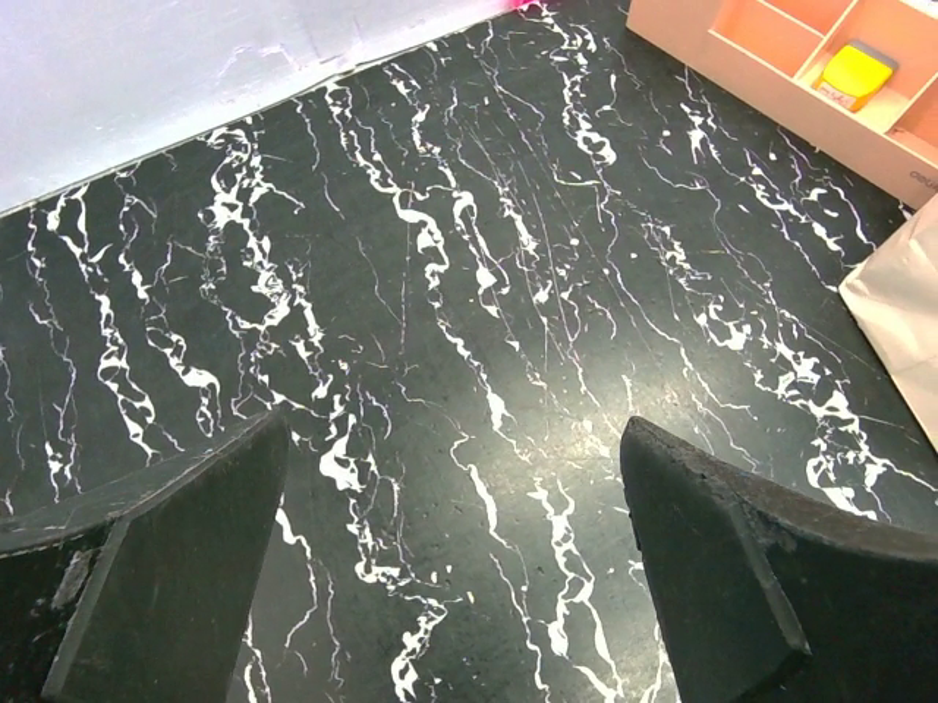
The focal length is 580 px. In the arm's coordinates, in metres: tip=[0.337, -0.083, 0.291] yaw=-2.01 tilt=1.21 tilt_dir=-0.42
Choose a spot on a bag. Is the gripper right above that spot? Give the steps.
Bag: at (890, 292)
Where the gripper would land: (474, 512)
Error right in the picture ≈ 0.295 m
Error up in the picture ≈ 0.148 m
Picture right, in the arm's axes = (cos(yaw), sin(yaw)) = (cos(-2.01), sin(-2.01)) = (-0.425, -0.905)
Picture up, in the arm's axes = (-sin(yaw), cos(yaw)) = (0.905, -0.425)
Move = error right × picture right + error up × picture up = 0.295 × (-0.425, -0.905) + 0.148 × (0.905, -0.425) = (0.009, -0.330) m
Target = tip + move = (0.337, -0.083) + (0.009, -0.330) = (0.346, -0.413) m
Length of the move = √(0.009² + (-0.330)²) = 0.330 m
Lined up (within 0.02 m)? 0.330 ≥ 0.02, so no
